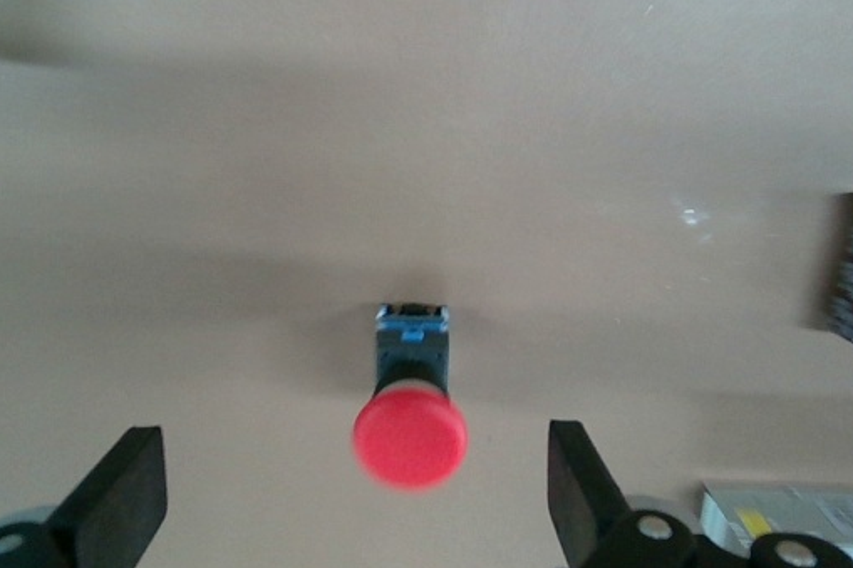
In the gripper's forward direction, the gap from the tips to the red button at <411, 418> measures 50 millimeters.
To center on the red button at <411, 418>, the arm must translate right.
